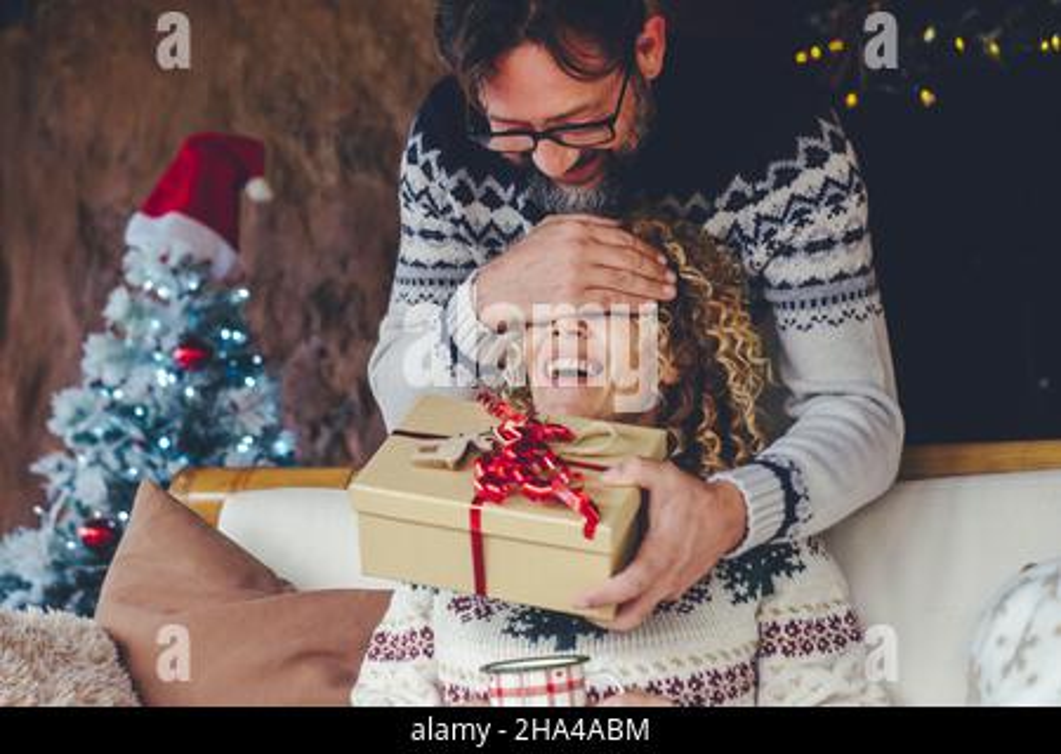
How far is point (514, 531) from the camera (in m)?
1.372
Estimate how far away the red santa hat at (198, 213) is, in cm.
223.6
